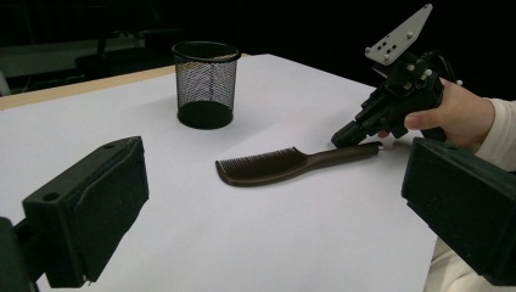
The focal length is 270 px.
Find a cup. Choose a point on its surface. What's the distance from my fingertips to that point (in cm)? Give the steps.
Where the fingertips would meet: pixel (281, 150), depth ≈ 11.2 cm
Cup: pixel (207, 52), depth ≈ 37.5 cm
Forward = object depth − fingertip depth = 37.5 − 11.2 = 26.3 cm
Right of the fingertips ≈ -8.1 cm
Down from the fingertips ≈ -13.5 cm
Distance = √(forward² + right² + down²) = √(26.3² + (-8.1)² + (-13.5)²) = 30.7 cm
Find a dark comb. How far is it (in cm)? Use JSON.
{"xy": [265, 168], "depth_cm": 30.4}
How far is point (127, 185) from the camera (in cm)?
8.0
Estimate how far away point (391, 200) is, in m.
0.29
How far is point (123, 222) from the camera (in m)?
0.08
